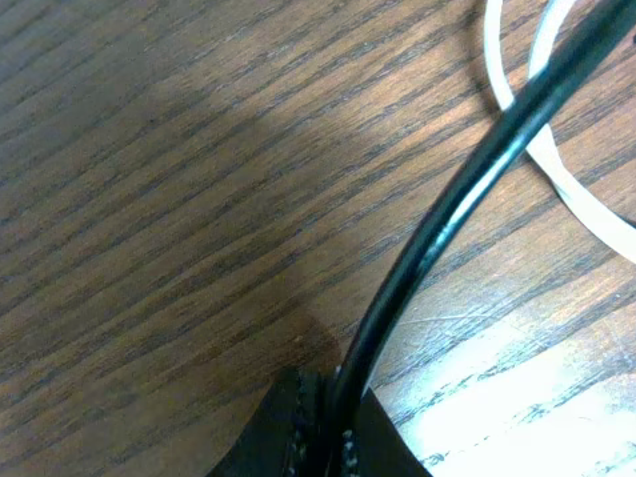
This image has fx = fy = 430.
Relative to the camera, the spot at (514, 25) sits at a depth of 3.9 inches.
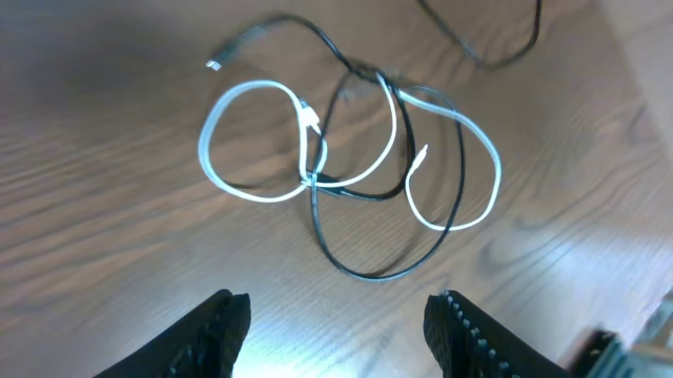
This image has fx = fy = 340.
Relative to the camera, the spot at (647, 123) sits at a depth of 23.0 inches.
